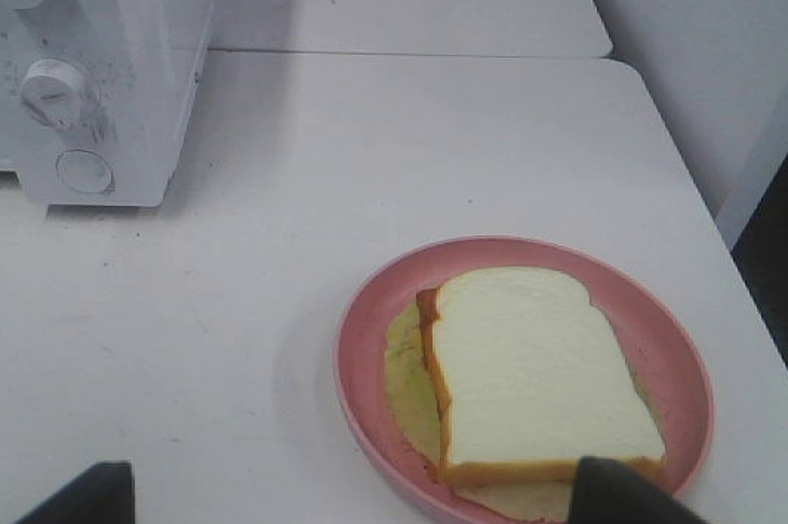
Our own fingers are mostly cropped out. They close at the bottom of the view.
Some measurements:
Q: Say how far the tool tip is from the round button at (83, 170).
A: Approximately 0.434 meters.
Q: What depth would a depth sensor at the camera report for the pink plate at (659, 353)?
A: Approximately 0.447 meters.
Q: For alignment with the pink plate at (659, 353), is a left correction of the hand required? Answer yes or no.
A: No.
